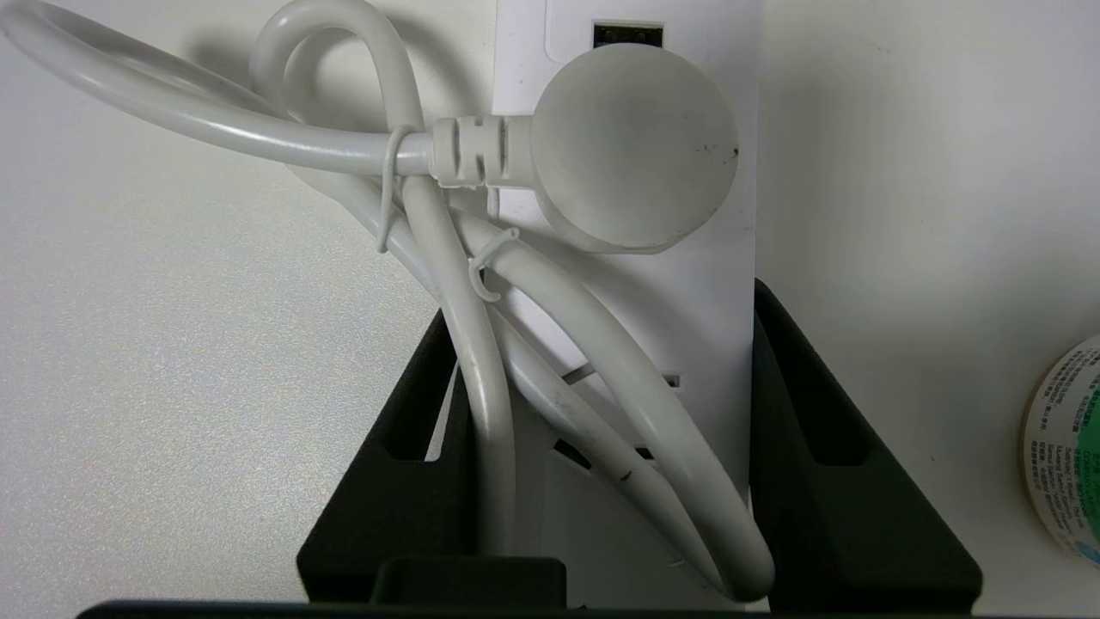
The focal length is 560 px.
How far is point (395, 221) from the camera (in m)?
0.104
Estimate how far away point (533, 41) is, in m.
0.105
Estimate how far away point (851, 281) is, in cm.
14.0
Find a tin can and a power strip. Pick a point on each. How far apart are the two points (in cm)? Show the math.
Tin can: pixel (1066, 448), depth ≈ 12.3 cm
Power strip: pixel (688, 284), depth ≈ 10.6 cm
Difference across the image ≈ 9.5 cm
Depth difference = 12.3 - 10.6 = 1.7 cm
Distance = √(difference across the image² + depth difference²) = √(9.5² + 1.7²) = 9.7 cm
